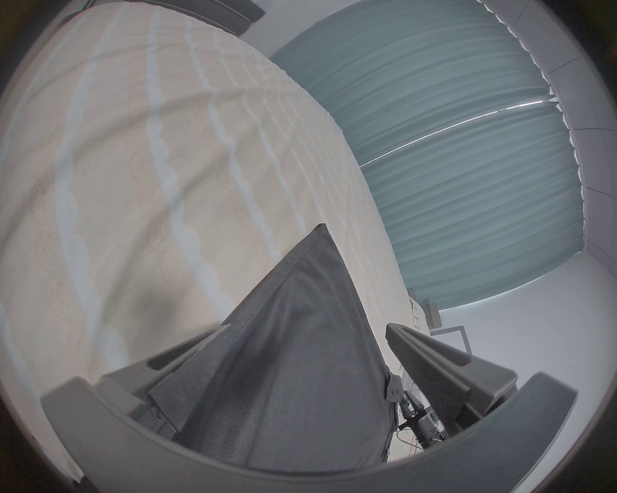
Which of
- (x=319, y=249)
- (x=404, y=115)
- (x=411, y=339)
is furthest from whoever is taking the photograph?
(x=404, y=115)

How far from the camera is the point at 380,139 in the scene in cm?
118.8

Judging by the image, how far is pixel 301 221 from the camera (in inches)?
8.84

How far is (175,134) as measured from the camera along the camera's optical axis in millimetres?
102

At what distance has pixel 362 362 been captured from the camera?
242mm

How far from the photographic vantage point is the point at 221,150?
5.57 inches

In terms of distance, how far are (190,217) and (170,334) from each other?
0.262 feet

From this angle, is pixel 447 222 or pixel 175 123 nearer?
pixel 175 123

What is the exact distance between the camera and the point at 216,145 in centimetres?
13.7

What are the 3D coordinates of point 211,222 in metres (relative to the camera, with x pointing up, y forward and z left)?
(0.018, 0.119, 0.075)

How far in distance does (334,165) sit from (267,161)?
34.6 cm

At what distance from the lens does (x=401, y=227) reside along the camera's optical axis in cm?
138.8

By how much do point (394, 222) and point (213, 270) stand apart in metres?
1.567

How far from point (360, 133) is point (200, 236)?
62.11 inches

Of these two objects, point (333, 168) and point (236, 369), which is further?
point (333, 168)

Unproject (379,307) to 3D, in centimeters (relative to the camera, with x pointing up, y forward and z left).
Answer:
(-16.6, 42.0, -19.6)

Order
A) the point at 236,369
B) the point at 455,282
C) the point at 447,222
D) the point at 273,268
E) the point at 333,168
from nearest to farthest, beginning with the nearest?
the point at 236,369, the point at 273,268, the point at 333,168, the point at 447,222, the point at 455,282

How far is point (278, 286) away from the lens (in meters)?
0.158

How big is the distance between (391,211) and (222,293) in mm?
1547

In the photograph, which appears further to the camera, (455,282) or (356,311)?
(455,282)

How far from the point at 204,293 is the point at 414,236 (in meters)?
1.645

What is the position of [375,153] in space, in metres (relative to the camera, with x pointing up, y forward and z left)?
(0.788, 1.249, -0.580)

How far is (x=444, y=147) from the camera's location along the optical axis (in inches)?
38.75
